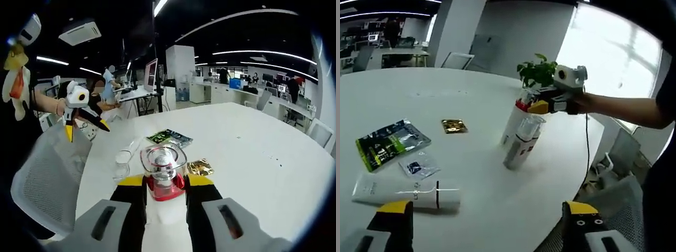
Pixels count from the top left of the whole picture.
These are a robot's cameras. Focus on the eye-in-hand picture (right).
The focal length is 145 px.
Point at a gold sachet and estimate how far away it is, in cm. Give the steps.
Position in the image: (454, 125)
Edges: (443, 126), (466, 126)
Apparent span = 466 - 443 = 23 px
Real span ≈ 6.5 cm
Depth = focal length · real span / apparent span = 145 · 6.5 / 23 = 41.0 cm
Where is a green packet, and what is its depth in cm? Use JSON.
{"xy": [391, 142], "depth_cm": 27.0}
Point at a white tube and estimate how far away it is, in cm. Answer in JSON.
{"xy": [405, 193], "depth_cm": 17.8}
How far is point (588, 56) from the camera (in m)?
1.679
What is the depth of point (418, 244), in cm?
14.3
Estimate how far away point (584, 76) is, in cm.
27.4
